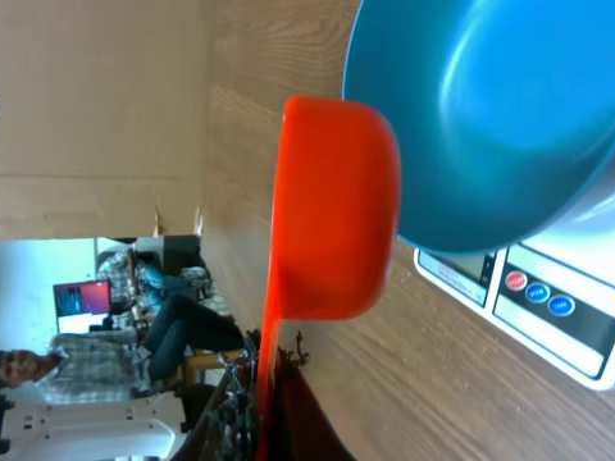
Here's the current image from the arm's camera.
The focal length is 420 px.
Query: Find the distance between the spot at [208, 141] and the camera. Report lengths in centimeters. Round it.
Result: Around 92 cm.
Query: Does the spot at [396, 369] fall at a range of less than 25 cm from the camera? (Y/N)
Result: N.
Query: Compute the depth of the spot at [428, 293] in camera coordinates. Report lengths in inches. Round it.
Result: Around 14 in.
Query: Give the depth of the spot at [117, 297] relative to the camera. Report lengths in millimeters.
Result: Around 3232 mm.
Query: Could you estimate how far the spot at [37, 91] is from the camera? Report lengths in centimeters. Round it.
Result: Around 74 cm.
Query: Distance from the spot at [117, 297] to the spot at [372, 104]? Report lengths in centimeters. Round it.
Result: Around 341 cm.
